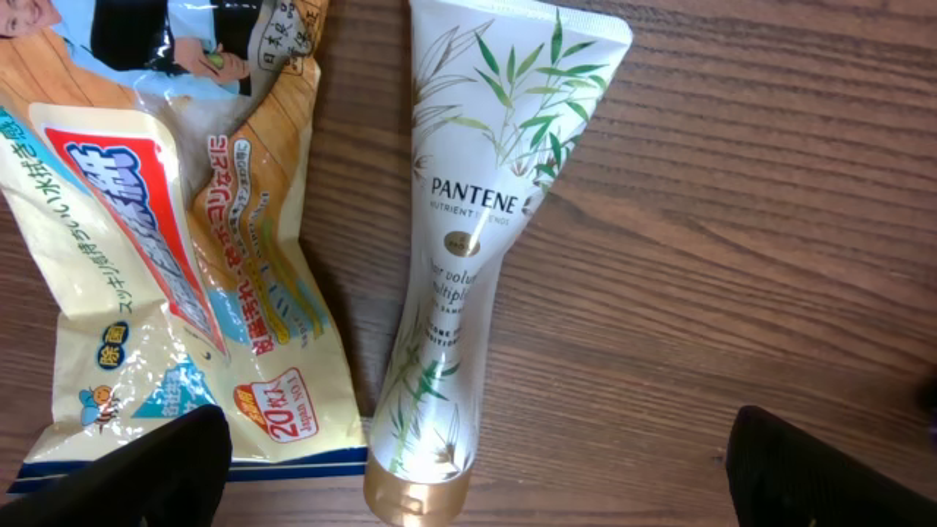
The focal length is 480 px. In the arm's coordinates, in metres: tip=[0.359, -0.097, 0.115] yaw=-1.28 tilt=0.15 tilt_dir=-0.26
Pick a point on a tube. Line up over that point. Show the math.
Tube: pixel (516, 57)
Where the gripper would land: (451, 298)
Error right in the image ≈ 0.023 m
Error up in the image ≈ 0.077 m
Image right, in the arm's axes = (cos(yaw), sin(yaw)) = (cos(-1.28), sin(-1.28)) = (0.287, -0.958)
Image up, in the arm's axes = (-sin(yaw), cos(yaw)) = (0.958, 0.287)
Move = error right × image right + error up × image up = 0.023 × (0.287, -0.958) + 0.077 × (0.958, 0.287) = (0.080, 0.000) m
New position = tip + move = (0.359, -0.097) + (0.080, 0.000) = (0.439, -0.097) m
Distance to move = √(0.080² + 0.000²) = 0.080 m
Lined up already (within 0.02 m)? 0.080 ≥ 0.02, so no
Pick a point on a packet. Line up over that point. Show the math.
Packet: pixel (157, 90)
Where the gripper would land: (451, 298)
Error right in the image ≈ -0.083 m
Error up in the image ≈ 0.065 m
Image right, in the arm's axes = (cos(yaw), sin(yaw)) = (cos(-1.28), sin(-1.28)) = (0.287, -0.958)
Image up, in the arm's axes = (-sin(yaw), cos(yaw)) = (0.958, 0.287)
Move = error right × image right + error up × image up = -0.083 × (0.287, -0.958) + 0.065 × (0.958, 0.287) = (0.038, 0.098) m
New position = tip + move = (0.359, -0.097) + (0.038, 0.098) = (0.397, 0.001) m
Distance to move = √(0.038² + 0.098²) = 0.105 m
Lined up already (within 0.02 m)? 0.105 ≥ 0.02, so no
